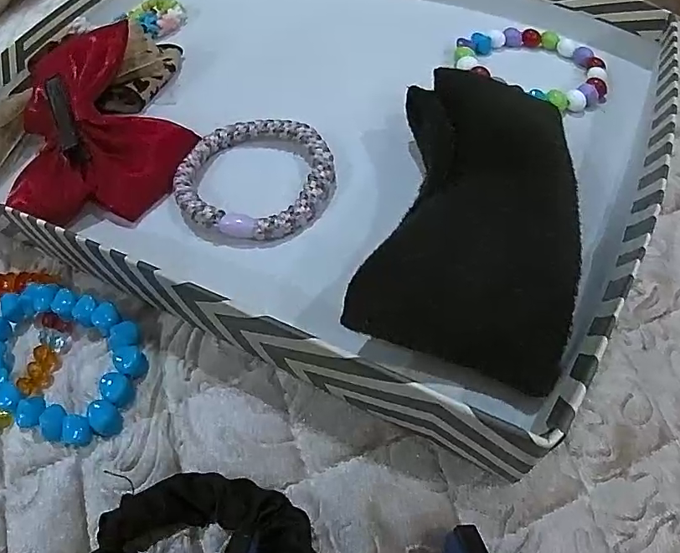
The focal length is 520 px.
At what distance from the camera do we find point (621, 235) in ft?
0.438

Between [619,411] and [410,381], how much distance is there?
0.070m

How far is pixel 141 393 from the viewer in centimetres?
14.1

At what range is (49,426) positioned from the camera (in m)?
0.130

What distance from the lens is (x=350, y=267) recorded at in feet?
0.512

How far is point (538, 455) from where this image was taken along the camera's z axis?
3.55 inches

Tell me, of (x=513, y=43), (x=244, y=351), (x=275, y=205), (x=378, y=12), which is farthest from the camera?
(x=378, y=12)

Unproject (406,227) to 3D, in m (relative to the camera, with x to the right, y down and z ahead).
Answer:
(0.016, -0.012, 0.128)

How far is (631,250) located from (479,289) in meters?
0.043

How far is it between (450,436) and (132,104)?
20.2 centimetres

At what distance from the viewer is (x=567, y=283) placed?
0.368 feet

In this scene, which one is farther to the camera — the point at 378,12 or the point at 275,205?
the point at 378,12

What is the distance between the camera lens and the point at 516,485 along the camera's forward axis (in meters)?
0.115

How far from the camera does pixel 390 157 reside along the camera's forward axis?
182mm

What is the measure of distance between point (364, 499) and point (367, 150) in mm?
121

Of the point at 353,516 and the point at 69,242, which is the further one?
the point at 69,242

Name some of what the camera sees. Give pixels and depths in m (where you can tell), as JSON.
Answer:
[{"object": "lilac hair tie", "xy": [255, 180]}, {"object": "black pouch", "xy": [477, 251], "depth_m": 0.118}, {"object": "blue bead bracelet", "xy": [63, 377]}, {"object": "striped tray", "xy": [260, 335]}, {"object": "red bow", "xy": [92, 151], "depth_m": 0.182}, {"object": "multicolour bead bracelet", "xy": [544, 59]}]

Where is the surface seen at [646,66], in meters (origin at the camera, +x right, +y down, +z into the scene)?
(0.147, -0.115, 0.212)
